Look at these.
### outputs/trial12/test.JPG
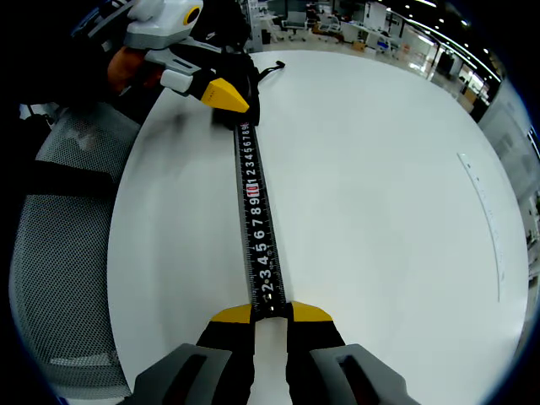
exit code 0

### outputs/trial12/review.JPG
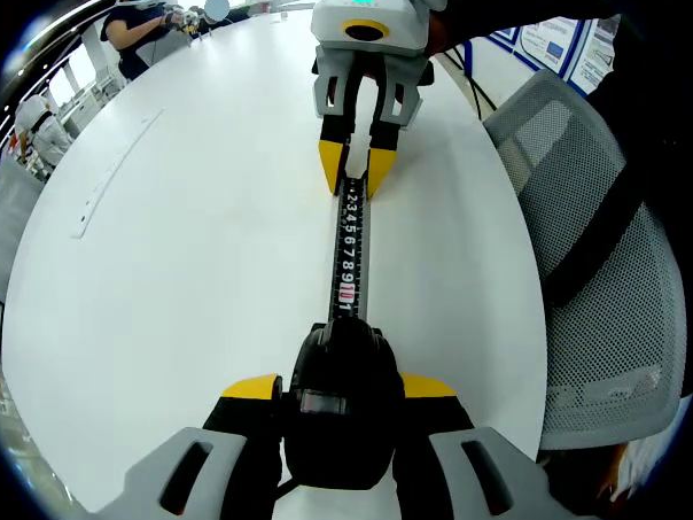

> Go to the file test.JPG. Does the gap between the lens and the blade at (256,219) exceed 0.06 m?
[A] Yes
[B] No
[A] Yes
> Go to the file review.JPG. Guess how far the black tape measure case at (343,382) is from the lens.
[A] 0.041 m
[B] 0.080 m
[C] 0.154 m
[B] 0.080 m
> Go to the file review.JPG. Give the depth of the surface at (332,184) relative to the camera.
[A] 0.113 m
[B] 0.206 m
[B] 0.206 m
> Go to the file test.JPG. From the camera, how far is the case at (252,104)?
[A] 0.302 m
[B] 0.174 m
[B] 0.174 m
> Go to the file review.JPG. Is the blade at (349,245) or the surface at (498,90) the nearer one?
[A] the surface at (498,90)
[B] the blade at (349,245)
[B] the blade at (349,245)
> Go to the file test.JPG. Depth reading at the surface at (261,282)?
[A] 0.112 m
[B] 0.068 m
[A] 0.112 m
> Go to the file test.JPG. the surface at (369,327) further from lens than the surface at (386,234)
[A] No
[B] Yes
[A] No
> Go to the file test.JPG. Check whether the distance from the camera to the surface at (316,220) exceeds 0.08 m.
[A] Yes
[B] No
[A] Yes
